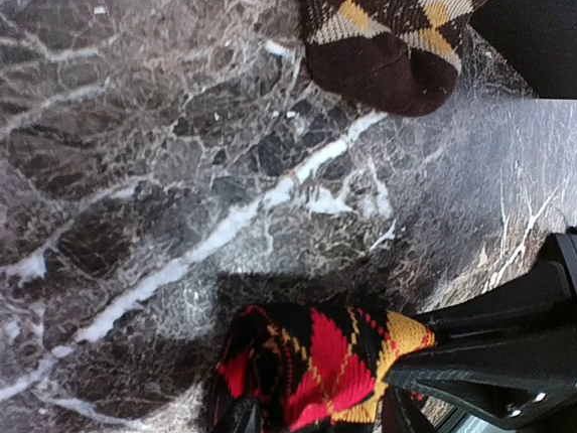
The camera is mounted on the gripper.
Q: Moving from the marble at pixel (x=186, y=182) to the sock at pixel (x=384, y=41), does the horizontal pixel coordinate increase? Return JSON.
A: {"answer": "yes"}
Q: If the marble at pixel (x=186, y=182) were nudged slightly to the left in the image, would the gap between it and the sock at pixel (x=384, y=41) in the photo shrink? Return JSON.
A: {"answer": "no"}
